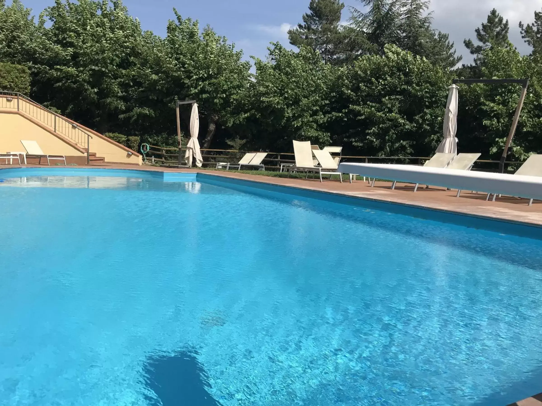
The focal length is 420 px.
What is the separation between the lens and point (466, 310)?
3469mm

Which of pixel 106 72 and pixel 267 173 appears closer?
pixel 267 173

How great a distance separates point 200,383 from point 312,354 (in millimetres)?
758

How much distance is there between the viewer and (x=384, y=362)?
263 centimetres

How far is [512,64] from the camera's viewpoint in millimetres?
13578

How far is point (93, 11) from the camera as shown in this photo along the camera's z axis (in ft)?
70.0

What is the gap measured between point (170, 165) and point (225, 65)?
495 centimetres

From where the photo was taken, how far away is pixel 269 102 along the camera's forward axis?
16.4m

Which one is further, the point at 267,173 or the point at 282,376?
the point at 267,173

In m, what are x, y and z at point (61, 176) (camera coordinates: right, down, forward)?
(-6.88, -0.88, 13.81)

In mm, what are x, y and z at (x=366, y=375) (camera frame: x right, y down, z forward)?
(565, 1019, 2488)

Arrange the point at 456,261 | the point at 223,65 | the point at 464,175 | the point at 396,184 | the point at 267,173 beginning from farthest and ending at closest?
1. the point at 223,65
2. the point at 267,173
3. the point at 396,184
4. the point at 464,175
5. the point at 456,261

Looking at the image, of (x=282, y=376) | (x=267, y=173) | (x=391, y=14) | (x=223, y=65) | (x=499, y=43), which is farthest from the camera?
(x=499, y=43)

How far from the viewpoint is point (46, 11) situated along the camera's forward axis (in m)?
22.0

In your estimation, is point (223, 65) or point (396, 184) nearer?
point (396, 184)

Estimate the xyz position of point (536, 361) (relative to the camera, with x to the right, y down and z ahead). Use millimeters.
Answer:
(1653, 985, 2621)

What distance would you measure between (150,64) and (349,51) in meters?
12.6

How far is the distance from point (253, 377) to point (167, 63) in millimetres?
17744

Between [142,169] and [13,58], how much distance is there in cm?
1071

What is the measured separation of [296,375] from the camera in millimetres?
2471

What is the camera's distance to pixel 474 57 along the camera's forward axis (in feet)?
106

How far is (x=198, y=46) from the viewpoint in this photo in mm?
19078

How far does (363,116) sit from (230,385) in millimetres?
14073
